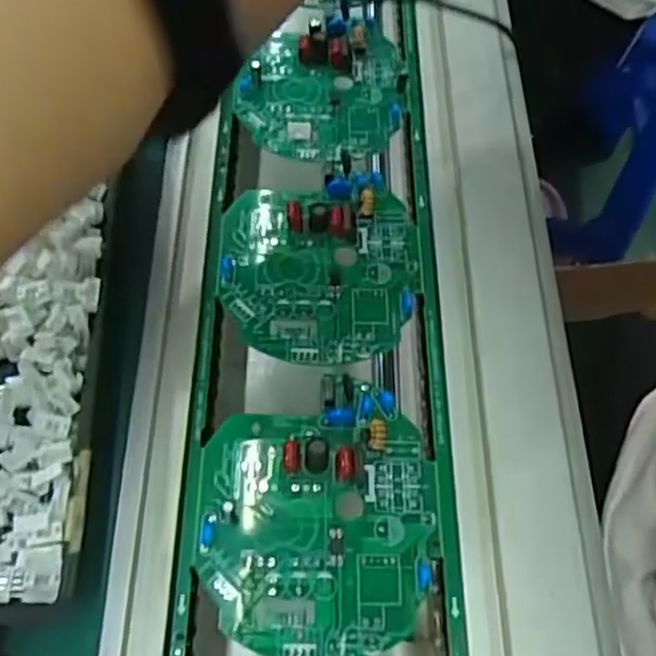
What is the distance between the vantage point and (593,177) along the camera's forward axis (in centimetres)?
134.0

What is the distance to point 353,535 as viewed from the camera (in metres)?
0.239

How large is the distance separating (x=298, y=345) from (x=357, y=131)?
11.5cm

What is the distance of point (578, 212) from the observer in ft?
4.612

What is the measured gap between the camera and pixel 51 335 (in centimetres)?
22.7

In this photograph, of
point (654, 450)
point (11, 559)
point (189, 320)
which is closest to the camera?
point (11, 559)

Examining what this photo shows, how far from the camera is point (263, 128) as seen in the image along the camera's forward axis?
0.323 meters

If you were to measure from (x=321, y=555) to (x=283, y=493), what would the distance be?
2.5cm

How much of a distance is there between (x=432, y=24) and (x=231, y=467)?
7.79 inches

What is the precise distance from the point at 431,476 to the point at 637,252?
1.239m

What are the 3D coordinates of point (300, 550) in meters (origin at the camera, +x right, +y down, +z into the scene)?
(-0.010, 0.076, 0.235)

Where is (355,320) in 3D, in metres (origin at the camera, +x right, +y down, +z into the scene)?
(0.011, -0.003, 0.278)

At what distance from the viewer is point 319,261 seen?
290 mm

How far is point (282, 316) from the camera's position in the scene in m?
0.277

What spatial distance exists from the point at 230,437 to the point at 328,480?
0.040 m

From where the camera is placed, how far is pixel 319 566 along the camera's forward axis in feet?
0.763

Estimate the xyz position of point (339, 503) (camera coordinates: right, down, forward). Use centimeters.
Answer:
(0.4, 6.2, 24.4)

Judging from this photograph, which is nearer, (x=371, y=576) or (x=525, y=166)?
(x=371, y=576)

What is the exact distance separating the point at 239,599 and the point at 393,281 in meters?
0.137

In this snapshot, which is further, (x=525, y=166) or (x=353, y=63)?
(x=353, y=63)

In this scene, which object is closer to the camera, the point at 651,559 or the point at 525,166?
the point at 525,166

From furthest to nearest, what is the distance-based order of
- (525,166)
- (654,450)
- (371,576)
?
(654,450), (525,166), (371,576)

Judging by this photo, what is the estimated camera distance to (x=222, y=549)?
0.234 m
